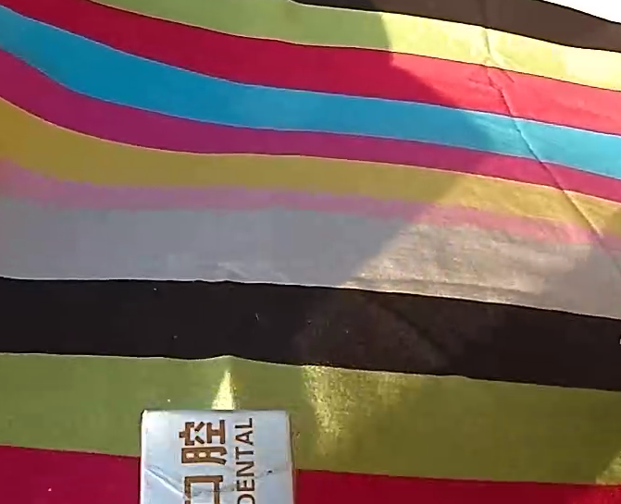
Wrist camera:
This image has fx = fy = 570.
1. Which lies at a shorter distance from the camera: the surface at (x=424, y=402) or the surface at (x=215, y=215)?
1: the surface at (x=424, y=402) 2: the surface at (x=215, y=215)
1
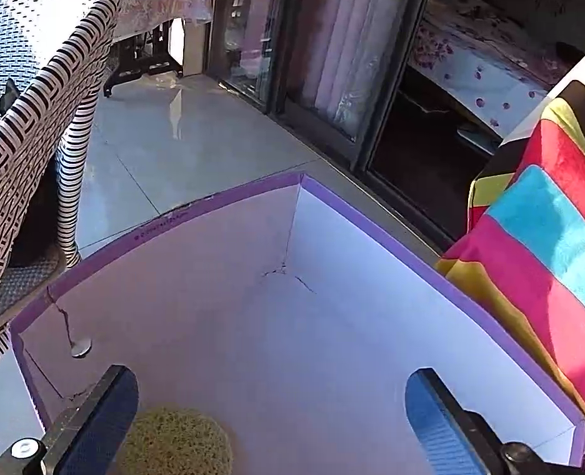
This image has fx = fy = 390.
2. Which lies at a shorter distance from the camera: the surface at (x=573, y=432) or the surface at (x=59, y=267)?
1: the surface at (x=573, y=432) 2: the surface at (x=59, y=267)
1
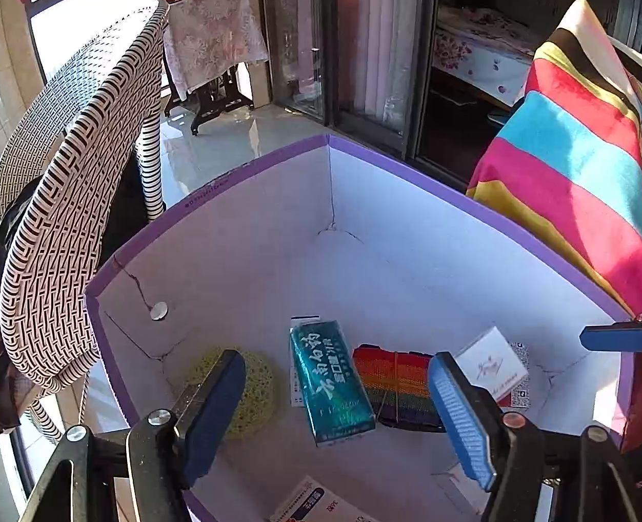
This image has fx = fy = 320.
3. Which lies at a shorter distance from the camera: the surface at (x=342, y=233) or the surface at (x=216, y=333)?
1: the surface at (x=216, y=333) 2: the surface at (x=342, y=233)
1
